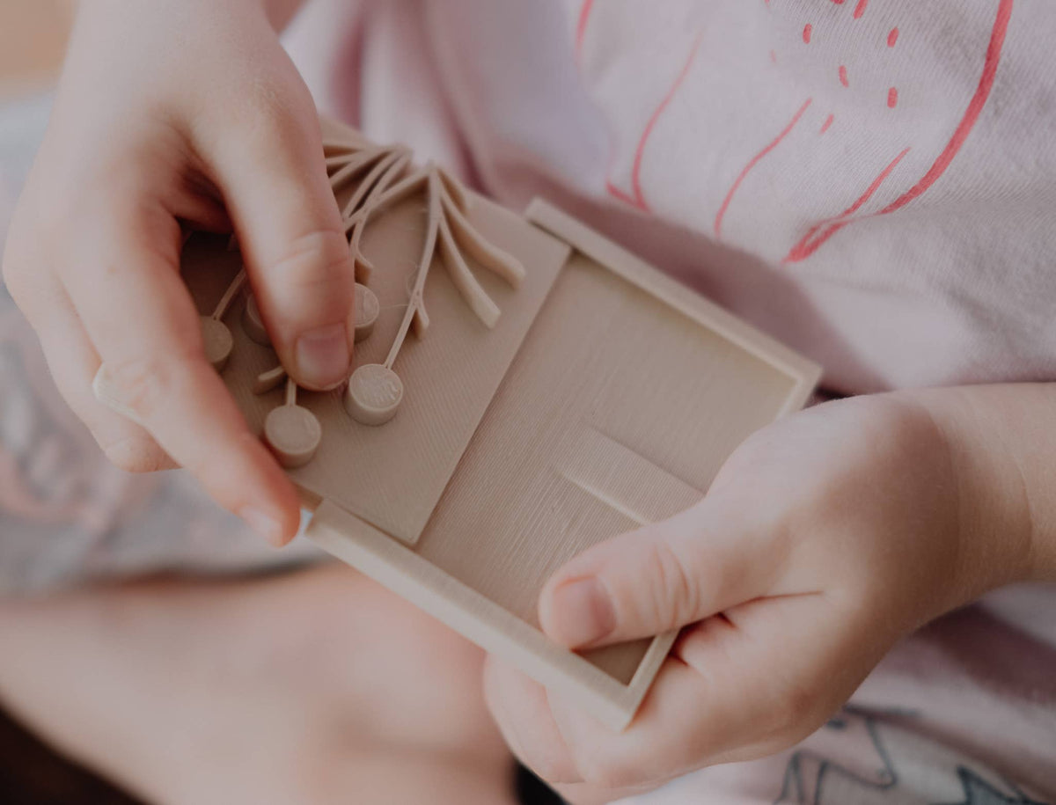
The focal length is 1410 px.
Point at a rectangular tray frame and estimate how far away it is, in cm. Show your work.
Location: (482, 609)
Edges: (470, 638), (690, 292)
Size in the image = sqrt((690 - 470)^2 + (638 - 292)^2) = 410 px
Real size ≈ 7.5 cm
Depth = focal length * real size / size in the image = 1410 * 7.5 / 410 = 25.8 cm
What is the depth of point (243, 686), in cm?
36.0
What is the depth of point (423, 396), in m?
0.27
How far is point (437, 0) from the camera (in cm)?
35.9
